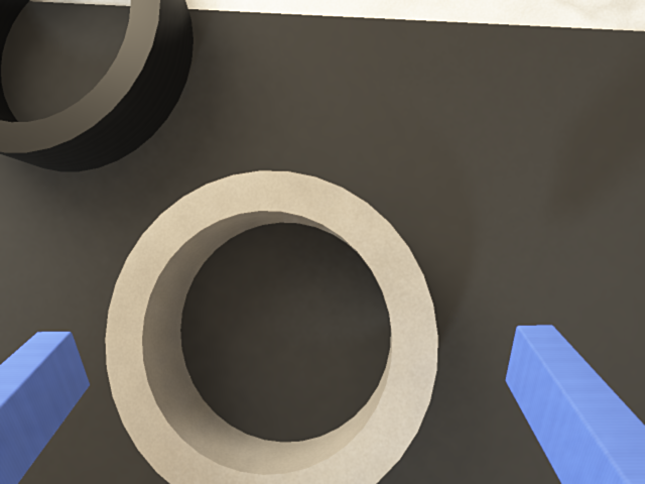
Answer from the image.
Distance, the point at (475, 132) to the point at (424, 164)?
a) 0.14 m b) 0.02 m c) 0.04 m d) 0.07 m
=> b
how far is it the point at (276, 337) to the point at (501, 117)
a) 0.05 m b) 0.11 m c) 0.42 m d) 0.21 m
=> b
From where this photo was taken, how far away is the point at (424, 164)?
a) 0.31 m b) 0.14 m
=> b
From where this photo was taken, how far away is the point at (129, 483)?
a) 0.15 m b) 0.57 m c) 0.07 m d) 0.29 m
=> a
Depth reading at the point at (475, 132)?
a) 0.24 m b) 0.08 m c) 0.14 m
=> c
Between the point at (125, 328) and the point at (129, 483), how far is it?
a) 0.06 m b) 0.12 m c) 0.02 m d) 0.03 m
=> a
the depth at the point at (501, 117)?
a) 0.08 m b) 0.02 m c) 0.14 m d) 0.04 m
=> c
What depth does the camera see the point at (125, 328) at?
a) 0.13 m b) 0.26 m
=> a
